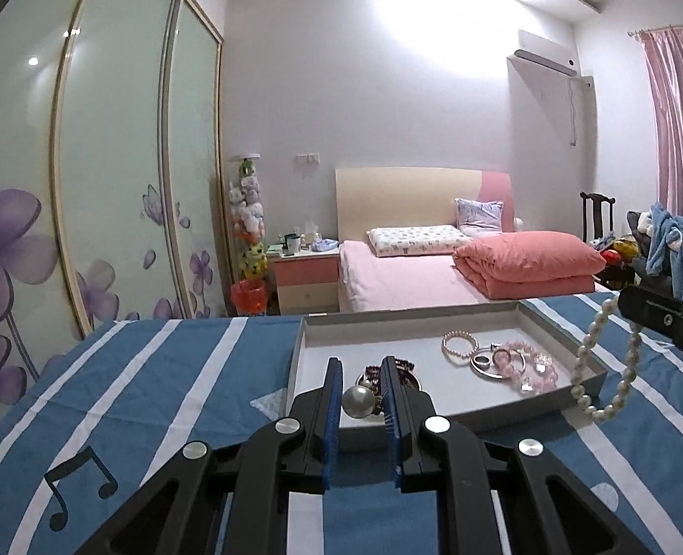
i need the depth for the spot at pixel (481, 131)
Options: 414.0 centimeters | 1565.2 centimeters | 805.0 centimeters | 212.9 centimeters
212.9 centimeters

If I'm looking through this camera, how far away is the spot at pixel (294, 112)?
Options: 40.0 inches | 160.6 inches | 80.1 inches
80.1 inches

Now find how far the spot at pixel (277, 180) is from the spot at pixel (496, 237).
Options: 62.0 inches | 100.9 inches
62.0 inches

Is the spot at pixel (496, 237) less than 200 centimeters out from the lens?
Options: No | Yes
Yes

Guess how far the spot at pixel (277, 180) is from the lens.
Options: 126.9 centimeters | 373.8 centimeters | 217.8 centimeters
217.8 centimeters

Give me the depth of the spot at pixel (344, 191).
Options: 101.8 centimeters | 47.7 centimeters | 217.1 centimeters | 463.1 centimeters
217.1 centimeters

